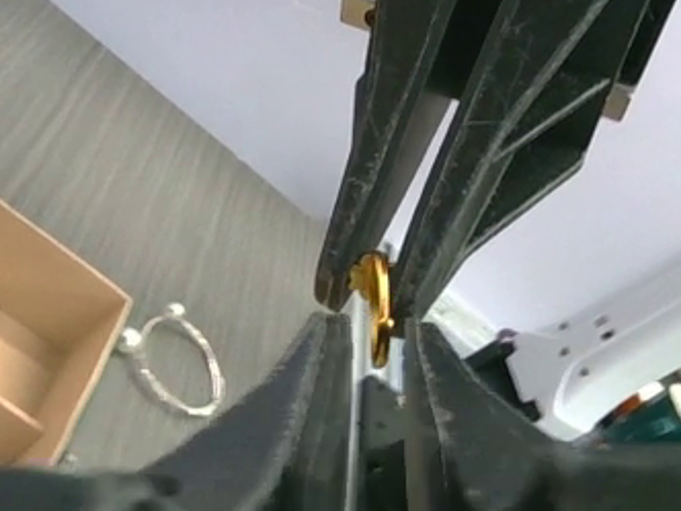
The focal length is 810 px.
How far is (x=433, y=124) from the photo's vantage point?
17.4cm

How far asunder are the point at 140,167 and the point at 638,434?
0.56 m

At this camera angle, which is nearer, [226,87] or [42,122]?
[42,122]

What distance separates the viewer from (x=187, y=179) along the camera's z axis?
2.119 feet

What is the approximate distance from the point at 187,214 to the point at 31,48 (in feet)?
0.53

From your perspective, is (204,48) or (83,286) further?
(204,48)

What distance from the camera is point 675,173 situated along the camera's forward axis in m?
0.75

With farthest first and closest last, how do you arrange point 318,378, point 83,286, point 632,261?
point 632,261, point 83,286, point 318,378

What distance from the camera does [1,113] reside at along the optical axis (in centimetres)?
52.7

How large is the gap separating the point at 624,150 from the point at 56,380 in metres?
0.54

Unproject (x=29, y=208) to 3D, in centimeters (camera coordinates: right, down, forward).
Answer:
(-18.8, -2.9, 50.1)

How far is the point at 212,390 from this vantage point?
526mm

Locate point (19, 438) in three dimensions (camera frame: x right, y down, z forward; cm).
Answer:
(-14.5, 8.3, 37.6)

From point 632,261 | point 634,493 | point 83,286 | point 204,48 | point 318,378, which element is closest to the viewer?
point 634,493

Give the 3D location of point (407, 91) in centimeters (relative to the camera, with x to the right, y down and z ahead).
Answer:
(1.3, -3.1, 15.2)

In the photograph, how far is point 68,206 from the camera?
525 mm

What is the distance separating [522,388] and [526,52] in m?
0.39

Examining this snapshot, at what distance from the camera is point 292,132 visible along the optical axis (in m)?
0.74

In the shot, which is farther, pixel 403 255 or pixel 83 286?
pixel 83 286

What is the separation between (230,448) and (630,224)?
0.76 m

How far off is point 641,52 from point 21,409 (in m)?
0.34

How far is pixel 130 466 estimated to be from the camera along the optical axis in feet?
1.46

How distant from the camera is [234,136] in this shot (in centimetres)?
74.3
